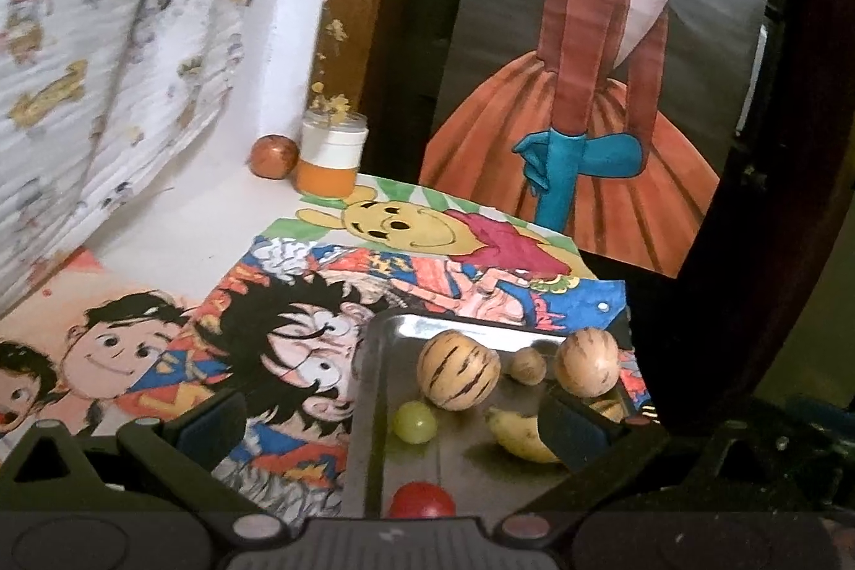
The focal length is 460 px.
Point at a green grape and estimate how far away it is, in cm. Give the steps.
Pixel: (415, 422)
Opposite edges: (391, 423), (437, 423)
Apparent span = 437 - 391 = 46 px
Actual span ~ 2.7 cm
Distance from the camera = focal length * actual span / apparent span = 460 * 2.7 / 46 = 27.0 cm
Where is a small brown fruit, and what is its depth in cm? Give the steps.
Pixel: (528, 366)
Opposite edges: (515, 380), (541, 353)
Apparent span = sqrt((541 - 515)**2 + (380 - 353)**2) = 37 px
Actual span ~ 2.8 cm
Distance from the camera = focal length * actual span / apparent span = 460 * 2.8 / 37 = 34.8 cm
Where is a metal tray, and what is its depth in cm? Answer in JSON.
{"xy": [381, 348], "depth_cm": 32.8}
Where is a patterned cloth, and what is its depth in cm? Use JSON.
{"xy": [47, 70], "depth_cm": 20.6}
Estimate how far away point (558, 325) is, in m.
0.395
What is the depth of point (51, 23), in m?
0.192
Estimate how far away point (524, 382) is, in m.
0.325
